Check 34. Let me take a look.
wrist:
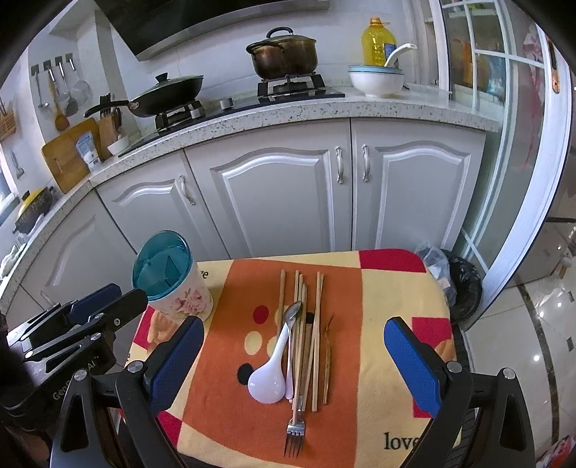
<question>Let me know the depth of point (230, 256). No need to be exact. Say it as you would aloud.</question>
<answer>Eight hundred twenty-seven millimetres.</answer>
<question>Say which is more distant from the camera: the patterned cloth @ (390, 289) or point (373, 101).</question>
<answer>Point (373, 101).</answer>
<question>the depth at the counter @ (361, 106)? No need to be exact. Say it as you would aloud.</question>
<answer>Four hundred forty-two millimetres.</answer>
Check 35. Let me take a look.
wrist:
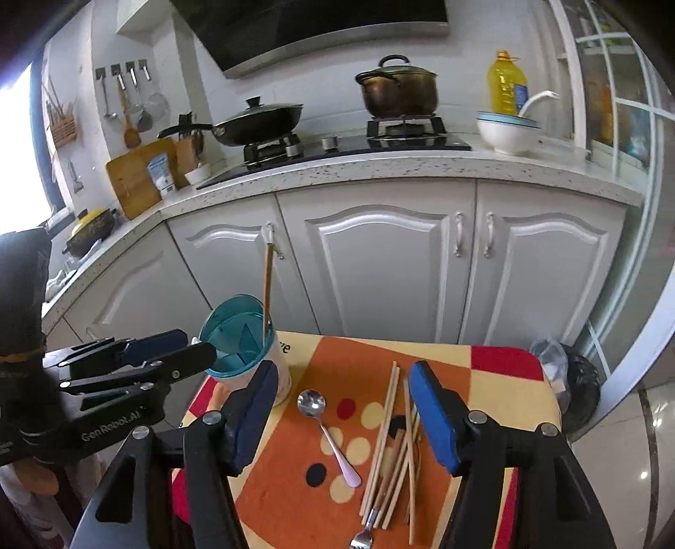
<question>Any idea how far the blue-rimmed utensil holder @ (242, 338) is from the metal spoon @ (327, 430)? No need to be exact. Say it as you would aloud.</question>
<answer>One hundred eighty-two millimetres.</answer>
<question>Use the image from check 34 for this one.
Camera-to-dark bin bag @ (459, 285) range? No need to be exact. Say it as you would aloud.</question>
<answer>Six hundred twenty-six millimetres.</answer>
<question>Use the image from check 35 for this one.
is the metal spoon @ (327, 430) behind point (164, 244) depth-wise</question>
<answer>Nope.</answer>
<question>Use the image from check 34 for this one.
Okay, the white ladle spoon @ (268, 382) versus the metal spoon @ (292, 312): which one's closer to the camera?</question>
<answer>The white ladle spoon.</answer>
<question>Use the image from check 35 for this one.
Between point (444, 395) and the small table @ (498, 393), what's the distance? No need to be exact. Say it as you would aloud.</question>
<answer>Three hundred eleven millimetres.</answer>
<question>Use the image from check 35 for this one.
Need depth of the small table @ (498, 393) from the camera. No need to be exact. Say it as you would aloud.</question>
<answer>Three hundred fourteen millimetres.</answer>
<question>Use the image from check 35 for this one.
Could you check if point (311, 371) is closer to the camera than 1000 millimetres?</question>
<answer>Yep.</answer>
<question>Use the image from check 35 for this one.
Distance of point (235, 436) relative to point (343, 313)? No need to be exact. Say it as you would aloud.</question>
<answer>Seven hundred eight millimetres.</answer>
